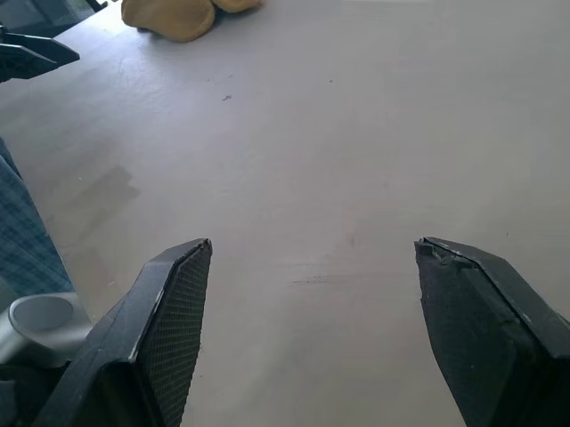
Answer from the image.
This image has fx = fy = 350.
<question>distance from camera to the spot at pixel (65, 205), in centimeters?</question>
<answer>The camera sees the spot at pixel (65, 205) at a depth of 28.2 centimeters.</answer>
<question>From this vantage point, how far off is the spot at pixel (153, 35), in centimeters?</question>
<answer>The camera sees the spot at pixel (153, 35) at a depth of 49.2 centimeters.</answer>
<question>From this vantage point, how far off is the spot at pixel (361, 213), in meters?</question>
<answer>The depth of the spot at pixel (361, 213) is 0.182 meters.</answer>
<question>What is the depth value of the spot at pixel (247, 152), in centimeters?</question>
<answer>From the lens, the spot at pixel (247, 152) is about 24.7 centimeters away.</answer>
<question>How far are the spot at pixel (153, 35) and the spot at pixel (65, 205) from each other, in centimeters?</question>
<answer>The distance from the spot at pixel (153, 35) to the spot at pixel (65, 205) is 32.5 centimeters.</answer>
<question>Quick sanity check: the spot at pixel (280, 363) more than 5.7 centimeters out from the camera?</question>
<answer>Yep</answer>
